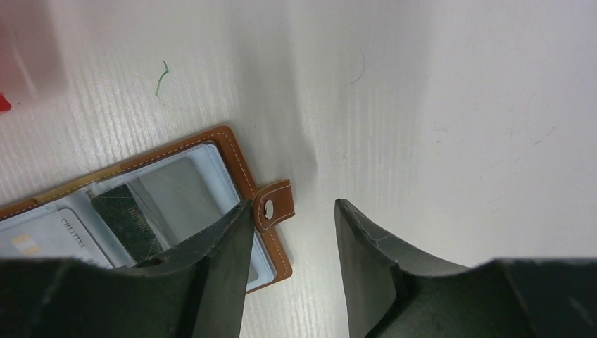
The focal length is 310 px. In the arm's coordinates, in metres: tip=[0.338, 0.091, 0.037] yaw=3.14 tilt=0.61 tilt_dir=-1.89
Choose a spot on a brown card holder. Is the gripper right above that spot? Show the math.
Brown card holder: at (277, 193)
Where the gripper would land: (286, 190)
Gap right in the picture ≈ -0.006 m
Gap up in the picture ≈ 0.000 m
Picture right, in the arm's axes = (cos(yaw), sin(yaw)) = (cos(3.14), sin(3.14)) = (-1.000, 0.002)
Picture up, in the arm's axes = (-sin(yaw), cos(yaw)) = (-0.002, -1.000)
Move = gap right * picture right + gap up * picture up = -0.006 * (-1.000, 0.002) + 0.000 * (-0.002, -1.000) = (0.006, 0.000) m
New position = tip + move = (0.338, 0.091) + (0.006, 0.000) = (0.344, 0.091) m
Length of the move = sqrt(0.006^2 + 0.000^2) = 0.006 m
Lined up (within 0.02 m)? 0.006 < 0.02, so yes
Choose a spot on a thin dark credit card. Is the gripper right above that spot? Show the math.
Thin dark credit card: at (115, 203)
Where the gripper would land: (286, 190)
Gap right in the picture ≈ -0.087 m
Gap up in the picture ≈ 0.000 m
Picture right, in the arm's axes = (cos(yaw), sin(yaw)) = (cos(3.14), sin(3.14)) = (-1.000, 0.002)
Picture up, in the arm's axes = (-sin(yaw), cos(yaw)) = (-0.002, -1.000)
Move = gap right * picture right + gap up * picture up = -0.087 * (-1.000, 0.002) + 0.000 * (-0.002, -1.000) = (0.087, 0.000) m
New position = tip + move = (0.338, 0.091) + (0.087, 0.000) = (0.425, 0.091) m
Length of the move = sqrt(0.087^2 + 0.000^2) = 0.087 m
Lined up (within 0.02 m)? 0.087 >= 0.02, so no
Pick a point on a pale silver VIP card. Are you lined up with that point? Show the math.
Pale silver VIP card: at (53, 236)
Where the gripper would land: (286, 190)
Gap right in the picture ≈ -0.118 m
Gap up in the picture ≈ -0.015 m
Picture right, in the arm's axes = (cos(yaw), sin(yaw)) = (cos(3.14), sin(3.14)) = (-1.000, 0.002)
Picture up, in the arm's axes = (-sin(yaw), cos(yaw)) = (-0.002, -1.000)
Move = gap right * picture right + gap up * picture up = -0.118 * (-1.000, 0.002) + (-0.015) * (-0.002, -1.000) = (0.118, 0.015) m
New position = tip + move = (0.338, 0.091) + (0.118, 0.015) = (0.456, 0.106) m
Length of the move = sqrt(0.118^2 + 0.015^2) = 0.119 m
Lined up (within 0.02 m)? 0.119 >= 0.02, so no
